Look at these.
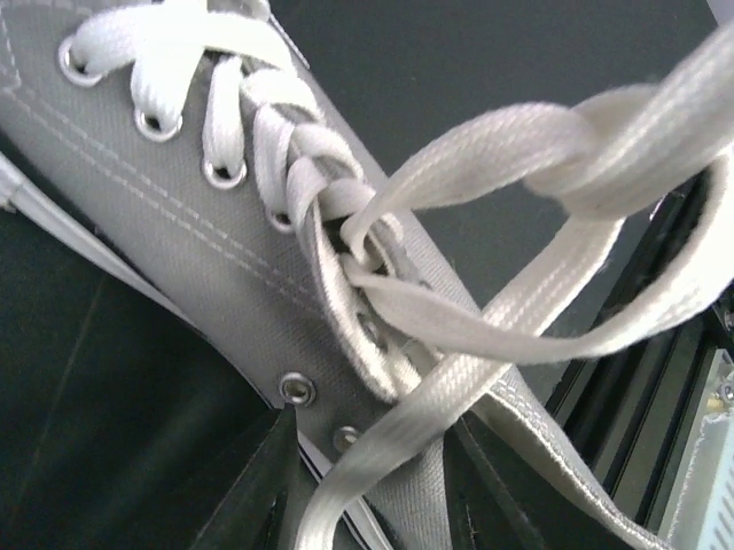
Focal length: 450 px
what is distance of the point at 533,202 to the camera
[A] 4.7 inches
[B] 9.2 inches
B

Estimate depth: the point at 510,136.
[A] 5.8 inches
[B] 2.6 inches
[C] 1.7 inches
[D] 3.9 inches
B

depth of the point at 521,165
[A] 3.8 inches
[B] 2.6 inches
B

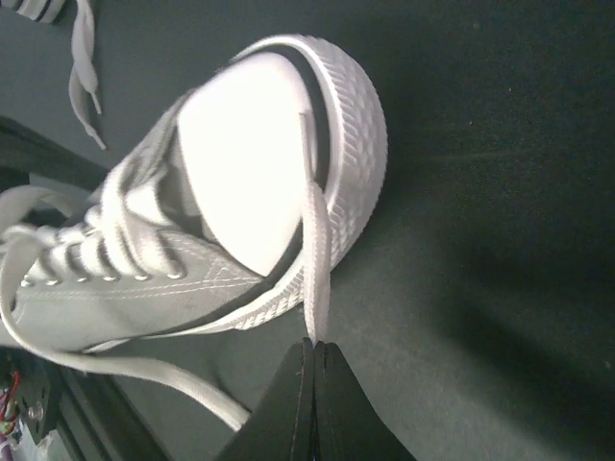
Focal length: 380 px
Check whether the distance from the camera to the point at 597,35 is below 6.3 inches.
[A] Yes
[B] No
A

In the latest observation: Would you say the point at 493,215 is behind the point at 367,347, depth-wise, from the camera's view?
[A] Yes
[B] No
B

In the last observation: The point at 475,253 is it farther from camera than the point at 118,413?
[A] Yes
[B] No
B

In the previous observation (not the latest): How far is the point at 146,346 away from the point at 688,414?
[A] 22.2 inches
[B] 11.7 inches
B

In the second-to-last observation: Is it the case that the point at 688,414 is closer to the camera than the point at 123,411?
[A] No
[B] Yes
A

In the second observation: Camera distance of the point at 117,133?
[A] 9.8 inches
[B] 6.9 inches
A

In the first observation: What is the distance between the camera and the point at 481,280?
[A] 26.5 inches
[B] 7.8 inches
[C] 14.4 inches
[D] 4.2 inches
B

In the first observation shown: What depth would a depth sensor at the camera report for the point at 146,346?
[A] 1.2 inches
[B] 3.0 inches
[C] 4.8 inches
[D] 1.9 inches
C

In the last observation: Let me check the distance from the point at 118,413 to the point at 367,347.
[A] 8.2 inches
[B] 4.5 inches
A

